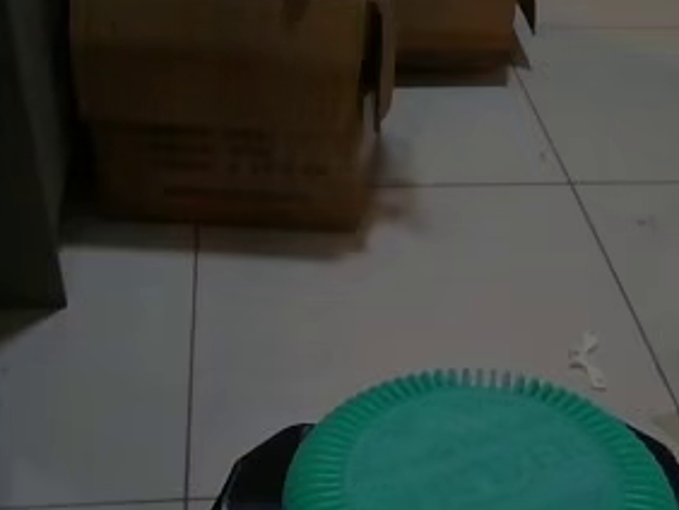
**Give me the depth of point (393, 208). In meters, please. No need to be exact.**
approx. 1.35 meters

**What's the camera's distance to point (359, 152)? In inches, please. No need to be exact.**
approx. 48 inches

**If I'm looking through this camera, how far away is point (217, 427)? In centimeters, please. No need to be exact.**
approx. 103 centimeters

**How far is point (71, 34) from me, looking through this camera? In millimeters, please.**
approx. 1113 millimeters

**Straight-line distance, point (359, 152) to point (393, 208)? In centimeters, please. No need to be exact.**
approx. 15 centimeters

